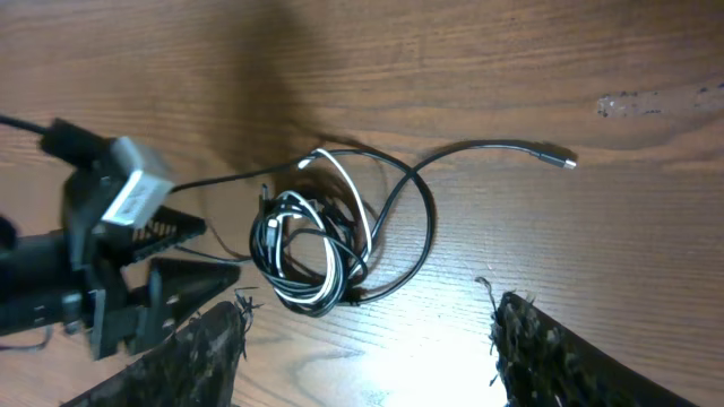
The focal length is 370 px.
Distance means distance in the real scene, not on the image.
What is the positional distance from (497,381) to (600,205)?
0.538 feet

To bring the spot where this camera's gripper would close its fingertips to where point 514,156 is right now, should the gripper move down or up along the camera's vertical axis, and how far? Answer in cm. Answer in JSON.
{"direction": "up", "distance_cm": 7.0}

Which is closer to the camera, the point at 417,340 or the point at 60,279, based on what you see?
the point at 60,279

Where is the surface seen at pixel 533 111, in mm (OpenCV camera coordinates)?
(132, -68, 276)

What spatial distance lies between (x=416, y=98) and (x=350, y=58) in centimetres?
7.4

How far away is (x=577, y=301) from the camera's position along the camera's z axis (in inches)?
10.82

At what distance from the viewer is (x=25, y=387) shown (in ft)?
2.045

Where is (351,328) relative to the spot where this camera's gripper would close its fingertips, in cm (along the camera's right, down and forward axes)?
(-0.7, 8.8, 26.1)

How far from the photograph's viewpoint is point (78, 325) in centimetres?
22.6

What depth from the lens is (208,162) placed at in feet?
1.341

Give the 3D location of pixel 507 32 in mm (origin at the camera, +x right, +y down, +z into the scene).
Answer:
(113, -129, 278)

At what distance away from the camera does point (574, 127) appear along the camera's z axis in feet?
0.871

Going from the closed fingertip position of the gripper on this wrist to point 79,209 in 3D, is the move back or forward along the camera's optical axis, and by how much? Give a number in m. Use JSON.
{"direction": "forward", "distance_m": 0.116}

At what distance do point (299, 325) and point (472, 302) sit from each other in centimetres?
17.8

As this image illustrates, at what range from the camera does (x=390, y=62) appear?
316mm

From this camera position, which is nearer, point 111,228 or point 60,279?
point 60,279

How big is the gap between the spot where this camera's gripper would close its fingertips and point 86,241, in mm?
203

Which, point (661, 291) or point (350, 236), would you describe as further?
point (350, 236)

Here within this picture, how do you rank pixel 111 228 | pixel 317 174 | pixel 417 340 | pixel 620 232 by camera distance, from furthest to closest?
pixel 317 174, pixel 417 340, pixel 620 232, pixel 111 228

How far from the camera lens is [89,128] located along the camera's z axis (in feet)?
1.602

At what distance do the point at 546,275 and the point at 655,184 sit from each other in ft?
0.313

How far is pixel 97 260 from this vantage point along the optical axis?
8.74 inches

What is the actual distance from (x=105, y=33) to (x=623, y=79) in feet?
1.833

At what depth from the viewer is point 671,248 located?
249 mm

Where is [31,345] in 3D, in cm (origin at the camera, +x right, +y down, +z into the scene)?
(-54.2, 23.8, 60.3)

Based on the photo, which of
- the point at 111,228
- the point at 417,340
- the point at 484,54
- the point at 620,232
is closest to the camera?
the point at 111,228

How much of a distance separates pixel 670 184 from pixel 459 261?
15.3 centimetres
